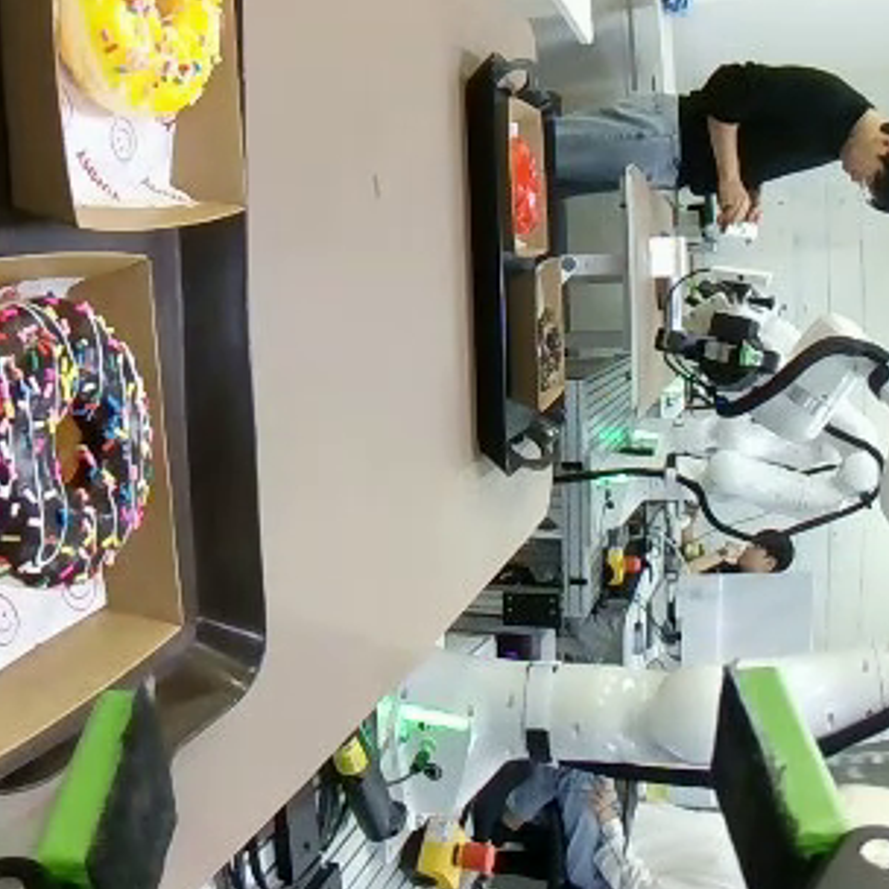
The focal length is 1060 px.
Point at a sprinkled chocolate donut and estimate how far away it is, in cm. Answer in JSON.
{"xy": [36, 367], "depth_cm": 30.3}
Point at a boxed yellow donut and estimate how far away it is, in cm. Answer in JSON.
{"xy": [121, 97], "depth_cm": 36.7}
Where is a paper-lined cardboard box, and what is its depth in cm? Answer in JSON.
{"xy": [57, 644], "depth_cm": 35.1}
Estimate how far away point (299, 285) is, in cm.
59.3
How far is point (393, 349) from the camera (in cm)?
73.9
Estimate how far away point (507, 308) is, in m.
0.988
